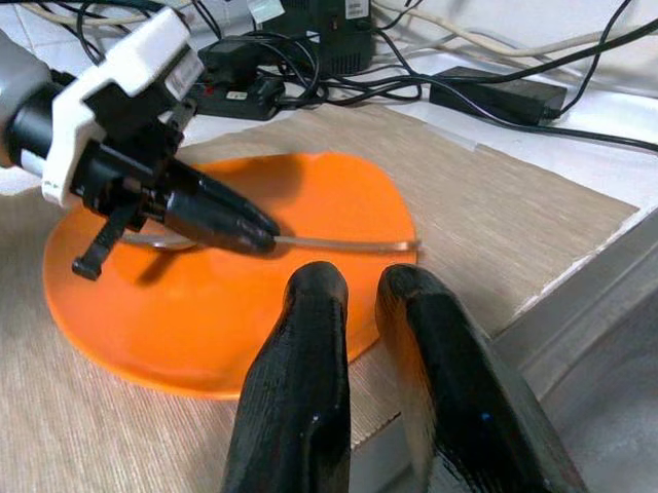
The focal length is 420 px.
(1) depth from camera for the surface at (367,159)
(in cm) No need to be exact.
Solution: Approx. 37 cm.
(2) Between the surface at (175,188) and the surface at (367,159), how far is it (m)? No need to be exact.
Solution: Approx. 0.19 m.
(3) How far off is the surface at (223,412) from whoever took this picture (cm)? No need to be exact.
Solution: Approx. 18 cm.
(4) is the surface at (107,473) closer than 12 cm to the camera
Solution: No.
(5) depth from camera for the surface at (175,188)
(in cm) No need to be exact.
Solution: Approx. 23 cm.
